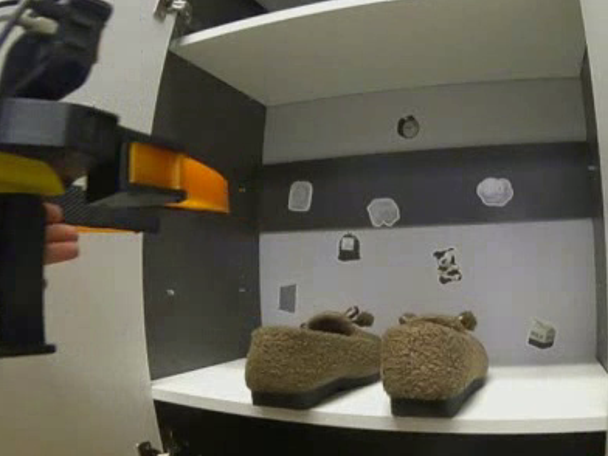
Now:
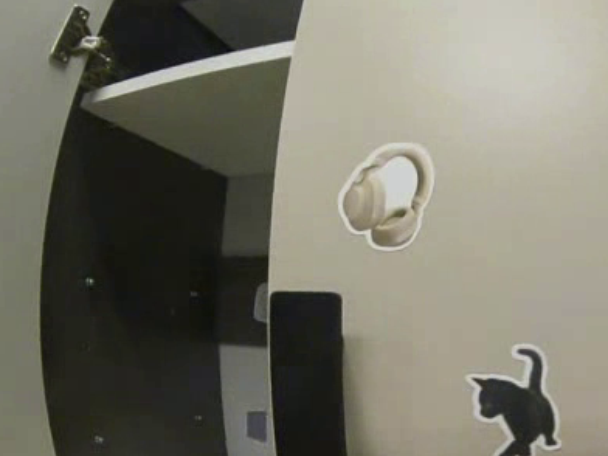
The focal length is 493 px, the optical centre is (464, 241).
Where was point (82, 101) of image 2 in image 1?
[173, 46]
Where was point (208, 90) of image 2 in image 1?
[259, 39]
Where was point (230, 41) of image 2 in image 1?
[265, 4]
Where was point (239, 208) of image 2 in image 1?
[275, 129]
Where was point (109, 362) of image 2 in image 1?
[182, 233]
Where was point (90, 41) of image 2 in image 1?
[178, 3]
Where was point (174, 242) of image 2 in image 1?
[230, 153]
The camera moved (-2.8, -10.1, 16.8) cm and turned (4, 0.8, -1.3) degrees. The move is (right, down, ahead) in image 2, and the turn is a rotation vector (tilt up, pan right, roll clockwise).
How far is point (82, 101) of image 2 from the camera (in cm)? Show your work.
Same point in image 1: (173, 46)
Lens distortion: too large to triangulate
Depth ≈ 29.4 cm
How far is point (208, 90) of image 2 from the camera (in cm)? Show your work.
Same point in image 1: (259, 39)
Lens distortion: too large to triangulate
Depth ≈ 30.7 cm
